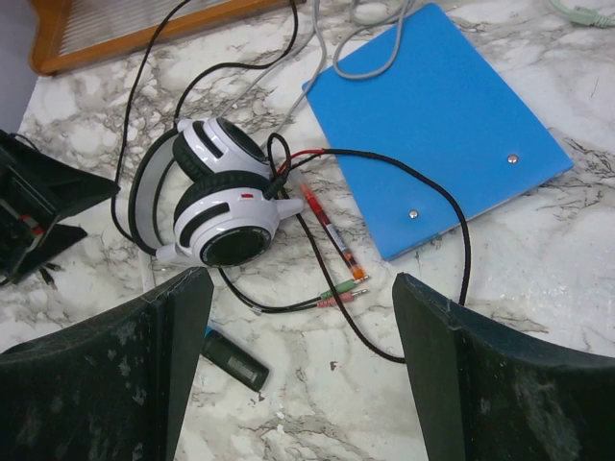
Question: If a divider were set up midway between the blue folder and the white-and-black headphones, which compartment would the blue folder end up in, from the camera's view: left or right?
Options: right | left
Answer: right

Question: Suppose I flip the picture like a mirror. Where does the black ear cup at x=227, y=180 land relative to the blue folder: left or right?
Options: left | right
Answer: right

